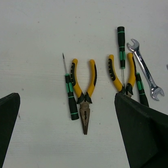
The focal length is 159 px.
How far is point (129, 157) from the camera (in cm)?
11.3
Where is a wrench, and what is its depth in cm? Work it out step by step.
Location: (144, 70)
Endpoints: (132, 45), (157, 94)
Span in the image = √((157 − 132)² + (94 − 45)²) = 55 px
True span ≈ 12.9 cm
Distance from the camera = focal length × true span ÷ span in the image = 159 × 12.9 ÷ 55 = 37.3 cm
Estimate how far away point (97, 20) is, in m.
0.369
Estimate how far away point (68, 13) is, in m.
0.361
